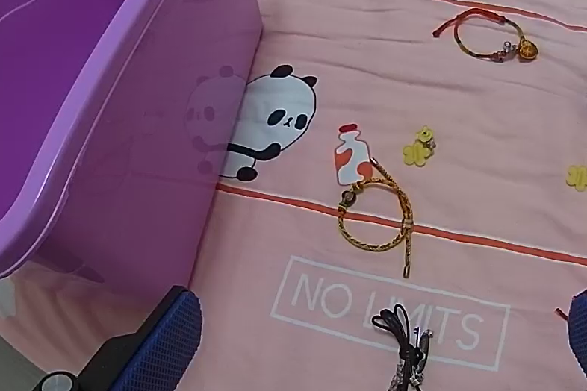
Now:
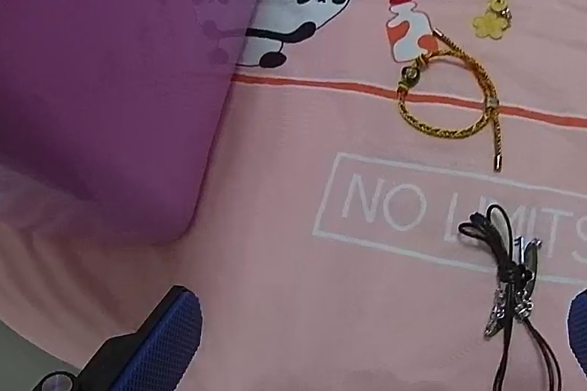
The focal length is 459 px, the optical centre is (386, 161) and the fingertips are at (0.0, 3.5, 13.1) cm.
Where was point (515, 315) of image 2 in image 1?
[410, 383]
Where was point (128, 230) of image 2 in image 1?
[139, 304]
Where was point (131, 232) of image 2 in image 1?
[140, 304]
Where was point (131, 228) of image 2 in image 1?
[141, 303]
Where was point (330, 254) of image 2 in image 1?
[282, 330]
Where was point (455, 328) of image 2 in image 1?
[369, 388]
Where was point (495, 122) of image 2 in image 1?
[408, 239]
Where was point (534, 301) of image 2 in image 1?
[424, 374]
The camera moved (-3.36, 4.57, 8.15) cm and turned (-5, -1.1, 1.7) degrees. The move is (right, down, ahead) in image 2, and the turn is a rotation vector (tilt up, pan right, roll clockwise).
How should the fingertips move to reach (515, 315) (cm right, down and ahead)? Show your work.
Match in image 1: (410, 383)
Lens distortion: large, but it has little effect on this depth
With the camera's turn undone = (410, 383) rotated by (5, 1.1, -1.7) degrees = (424, 335)
Shift in x = 424 - 515 = -91 px
Pixels from centre = 424 - 386 = 38 px
Depth = (focal length * move right - pixels from centre * move ahead) / shift = (459 * (-3.36) - 38 * 8.15) / (-91) = (-1542.24 - 309.7) / (-91) = -1851.94 / (-91) = 20.4 cm
Right of the camera ~ 6.1 cm
Down from the camera ~ 7.3 cm
From the fingertips = (right, down, depth) - fingertips = (6.1, 7.3, 20.4) - (0.0, 3.5, 13.1) = (6.1, 3.8, 7.3) cm
Between the fingers? no
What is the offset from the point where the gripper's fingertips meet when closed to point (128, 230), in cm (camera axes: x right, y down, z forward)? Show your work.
Match in image 1: (139, 304)
Lens distortion: too large to triangulate
Depth by eye ~ 20.1 cm
Right of the camera ~ -12.9 cm
Down from the camera ~ 3.4 cm
From the fingertips = (right, down, depth) - fingertips = (-12.9, 3.4, 20.1) - (0.0, 3.5, 13.1) = (-12.9, -0.1, 7.0) cm
Between the fingers? no
